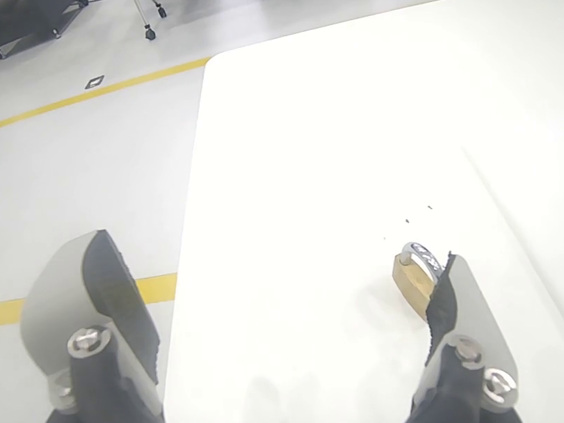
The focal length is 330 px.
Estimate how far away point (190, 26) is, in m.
2.26
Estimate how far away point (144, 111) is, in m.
1.74
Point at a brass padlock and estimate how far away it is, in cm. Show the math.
Location: (415, 282)
Endpoints: (406, 300), (424, 246)
Size in the image = √((424 - 406)² + (300 - 246)²) = 57 px
Physical size ≈ 4.1 cm
Distance = focal length × physical size / size in the image = 330 × 4.1 / 57 = 23.7 cm
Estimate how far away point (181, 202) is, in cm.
129.8
